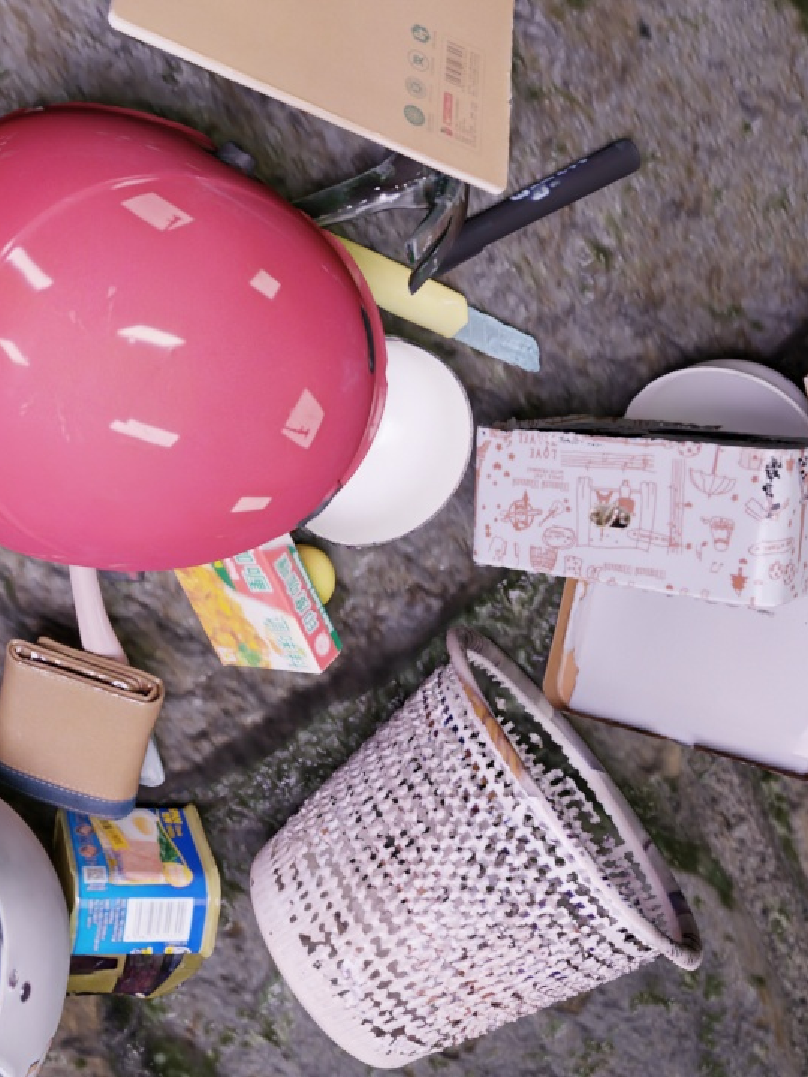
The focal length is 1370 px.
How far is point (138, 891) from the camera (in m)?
0.771
